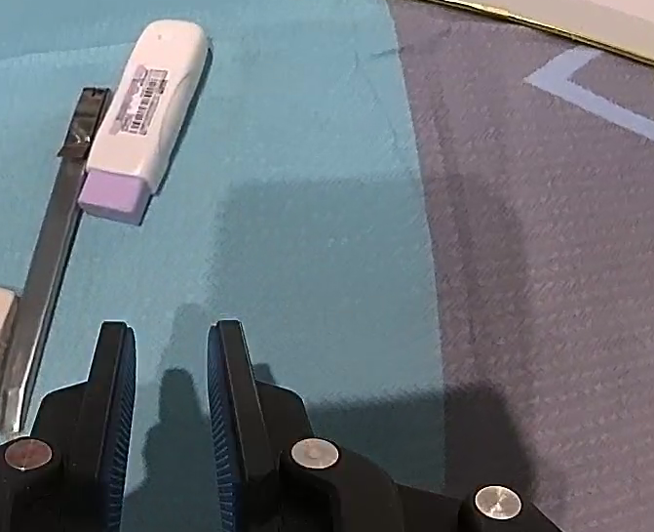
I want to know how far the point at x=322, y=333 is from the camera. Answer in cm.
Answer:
17.2 centimeters
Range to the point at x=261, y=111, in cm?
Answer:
20.6 centimeters
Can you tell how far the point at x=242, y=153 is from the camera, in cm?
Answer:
19.8 centimeters
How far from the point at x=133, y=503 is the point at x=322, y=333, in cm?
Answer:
7.1 centimeters
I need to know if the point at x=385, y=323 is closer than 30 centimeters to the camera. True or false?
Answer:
true
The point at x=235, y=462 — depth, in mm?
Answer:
82 millimeters
